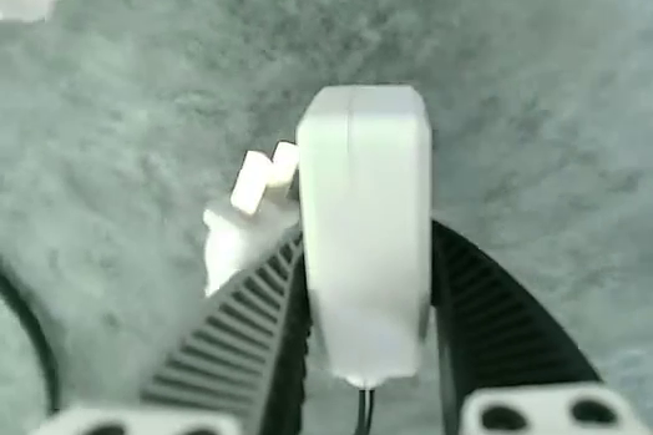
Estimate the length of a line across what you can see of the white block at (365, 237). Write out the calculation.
Physical span ≈ 2.4 cm
Edge pixels: (303, 237), (430, 237)
Apparent span = 430 - 303 = 127 px
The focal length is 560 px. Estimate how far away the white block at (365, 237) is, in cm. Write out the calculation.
Distance from the camera = focal length * physical span / apparent span = 560 * 2.4 / 127 = 10.6 cm
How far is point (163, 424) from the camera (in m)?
0.07
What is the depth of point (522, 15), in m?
0.14
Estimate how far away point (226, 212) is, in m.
0.13
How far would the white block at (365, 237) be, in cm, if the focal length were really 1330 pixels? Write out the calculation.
Distance from the camera = focal length * physical span / apparent span = 1330 * 2.4 / 127 = 25.1 cm
